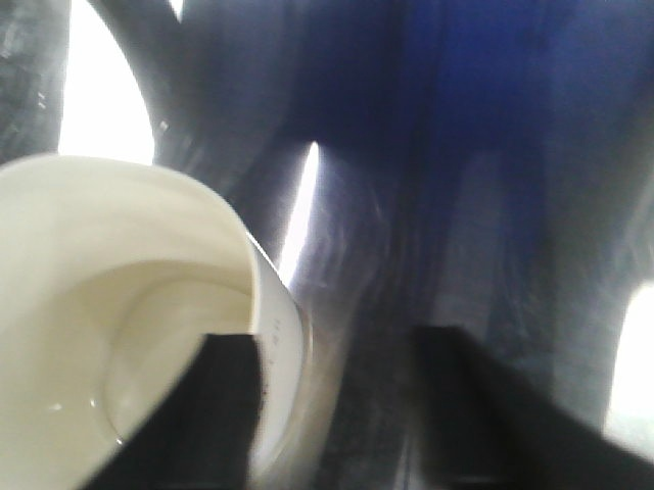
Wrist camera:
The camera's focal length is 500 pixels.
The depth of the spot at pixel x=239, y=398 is 8.5 centimeters.
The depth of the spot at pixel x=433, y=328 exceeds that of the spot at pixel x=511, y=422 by 3.1 centimeters.
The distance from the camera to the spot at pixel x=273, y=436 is 21.1 centimeters.
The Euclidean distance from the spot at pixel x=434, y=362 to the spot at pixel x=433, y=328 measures 1.1 centimeters.
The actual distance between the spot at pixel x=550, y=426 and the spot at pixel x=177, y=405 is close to 5.6 centimeters.
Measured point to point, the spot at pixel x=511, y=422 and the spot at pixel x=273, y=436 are 15.9 centimeters apart.
